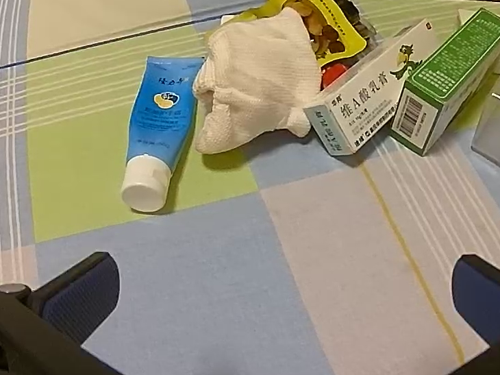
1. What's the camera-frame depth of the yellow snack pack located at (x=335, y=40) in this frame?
Its depth is about 36.7 centimetres.
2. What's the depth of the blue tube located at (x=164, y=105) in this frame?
Its depth is about 34.9 centimetres.
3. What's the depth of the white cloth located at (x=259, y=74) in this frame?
Its depth is about 30.9 centimetres.
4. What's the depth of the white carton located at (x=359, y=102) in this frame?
Its depth is about 32.2 centimetres.
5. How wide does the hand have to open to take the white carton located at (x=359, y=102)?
The white carton located at (x=359, y=102): about 4.0 centimetres.
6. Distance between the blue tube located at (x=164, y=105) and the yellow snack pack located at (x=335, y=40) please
They're about 13.1 centimetres apart.
